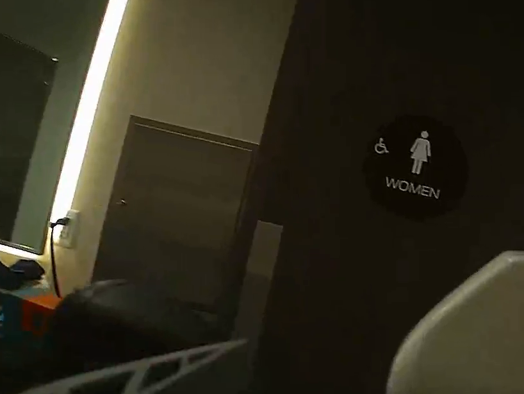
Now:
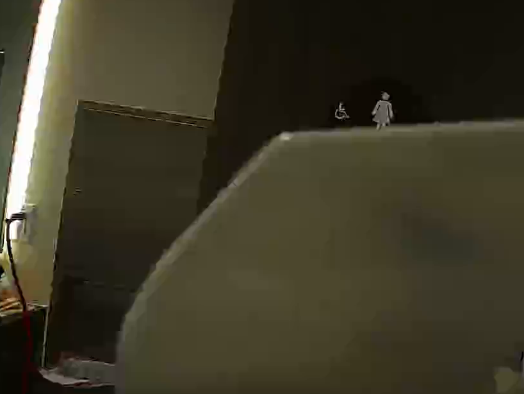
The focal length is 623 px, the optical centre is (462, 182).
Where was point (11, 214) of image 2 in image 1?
[56, 219]
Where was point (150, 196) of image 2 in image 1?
[192, 212]
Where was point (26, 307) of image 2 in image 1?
[62, 308]
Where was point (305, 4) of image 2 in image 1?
[355, 42]
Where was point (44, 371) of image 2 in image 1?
hidden
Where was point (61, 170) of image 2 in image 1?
[107, 180]
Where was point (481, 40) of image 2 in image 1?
[520, 86]
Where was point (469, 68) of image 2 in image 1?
[507, 112]
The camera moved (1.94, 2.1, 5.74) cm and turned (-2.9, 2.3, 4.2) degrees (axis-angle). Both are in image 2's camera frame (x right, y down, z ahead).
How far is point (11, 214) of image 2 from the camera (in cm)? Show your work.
Match in image 1: (56, 219)
Lens distortion: too large to triangulate
Estimated depth ~ 173.9 cm
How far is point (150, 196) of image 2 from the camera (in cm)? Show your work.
Match in image 1: (192, 212)
Lens distortion: too large to triangulate
Estimated depth ~ 181.8 cm
